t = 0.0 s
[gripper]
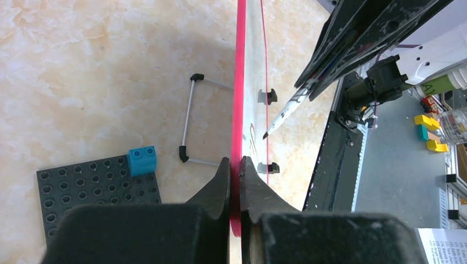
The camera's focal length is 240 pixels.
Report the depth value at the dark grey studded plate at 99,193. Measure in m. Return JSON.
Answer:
{"estimate_m": 0.292}
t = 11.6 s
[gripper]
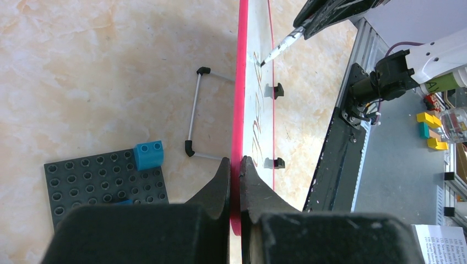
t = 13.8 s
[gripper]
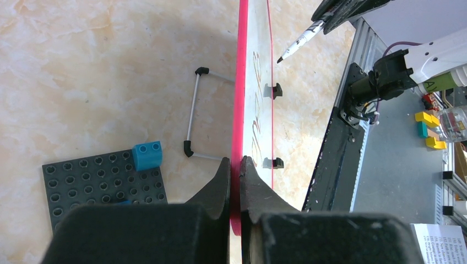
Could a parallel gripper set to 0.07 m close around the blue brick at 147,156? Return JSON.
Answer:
{"estimate": true}
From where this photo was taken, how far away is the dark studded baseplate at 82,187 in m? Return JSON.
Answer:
{"estimate_m": 0.280}
